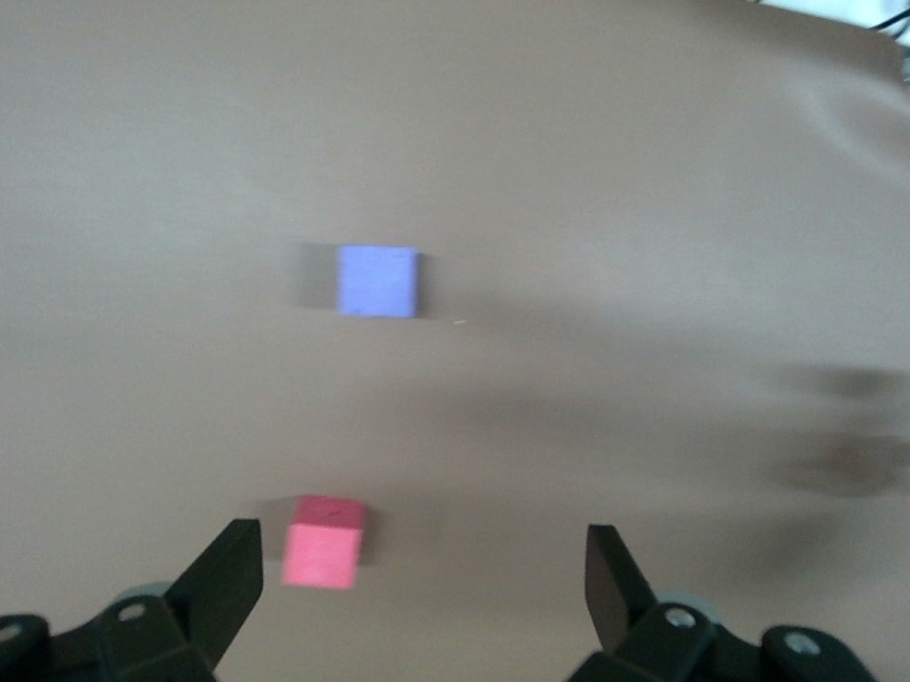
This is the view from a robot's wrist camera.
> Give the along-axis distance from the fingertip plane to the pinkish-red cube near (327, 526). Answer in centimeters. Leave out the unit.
32.4
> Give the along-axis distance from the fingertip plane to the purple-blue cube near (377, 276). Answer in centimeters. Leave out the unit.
31.1
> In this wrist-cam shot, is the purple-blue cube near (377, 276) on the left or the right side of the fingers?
left
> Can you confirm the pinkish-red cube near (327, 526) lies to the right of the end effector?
no
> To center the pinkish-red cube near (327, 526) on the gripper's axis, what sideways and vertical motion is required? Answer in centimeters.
left: 11.0 and down: 12.9
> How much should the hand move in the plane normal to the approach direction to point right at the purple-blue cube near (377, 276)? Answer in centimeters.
left: 5.9 and up: 9.5
